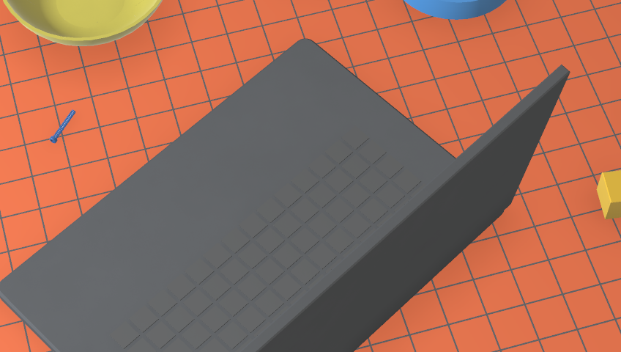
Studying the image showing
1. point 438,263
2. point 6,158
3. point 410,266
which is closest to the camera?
point 410,266

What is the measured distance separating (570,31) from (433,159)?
0.596 ft

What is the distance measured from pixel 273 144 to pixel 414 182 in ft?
0.384

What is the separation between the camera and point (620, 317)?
47.21 inches

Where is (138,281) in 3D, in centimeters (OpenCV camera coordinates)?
(-13.1, 8.0, 120.0)

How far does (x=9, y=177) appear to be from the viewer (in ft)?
4.135

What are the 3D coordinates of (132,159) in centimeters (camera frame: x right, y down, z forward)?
(-14.3, -1.3, 127.0)

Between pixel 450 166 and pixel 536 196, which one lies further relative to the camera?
pixel 536 196

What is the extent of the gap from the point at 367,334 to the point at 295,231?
105mm

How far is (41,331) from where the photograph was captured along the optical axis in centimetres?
117.8

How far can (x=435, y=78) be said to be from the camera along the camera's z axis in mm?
1311

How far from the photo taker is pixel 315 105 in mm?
1282

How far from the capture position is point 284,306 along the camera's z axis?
3.902ft

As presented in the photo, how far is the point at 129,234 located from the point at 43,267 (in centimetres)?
7.1

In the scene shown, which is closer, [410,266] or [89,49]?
[410,266]

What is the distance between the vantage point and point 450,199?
1055mm

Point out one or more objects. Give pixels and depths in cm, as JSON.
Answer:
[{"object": "bolt", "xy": [62, 127], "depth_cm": 128.0}]

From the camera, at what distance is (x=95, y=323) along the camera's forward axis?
1.181 meters
